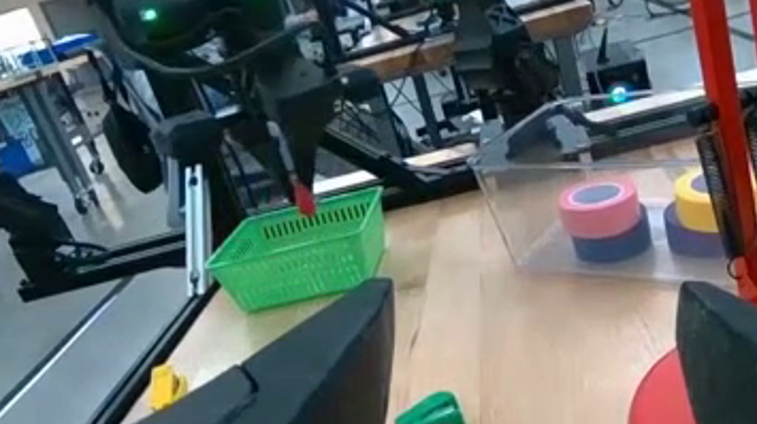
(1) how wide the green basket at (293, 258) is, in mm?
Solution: Close to 155 mm.
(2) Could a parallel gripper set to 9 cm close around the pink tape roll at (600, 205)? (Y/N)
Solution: Y
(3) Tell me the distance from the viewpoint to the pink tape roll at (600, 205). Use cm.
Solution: Roughly 47.8 cm from the viewpoint.
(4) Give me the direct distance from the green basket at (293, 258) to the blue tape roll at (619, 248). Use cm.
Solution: About 28.2 cm apart.
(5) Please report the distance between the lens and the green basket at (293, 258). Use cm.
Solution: It's 60.0 cm away.
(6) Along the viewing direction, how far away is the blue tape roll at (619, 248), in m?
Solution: I'd estimate 0.499 m.
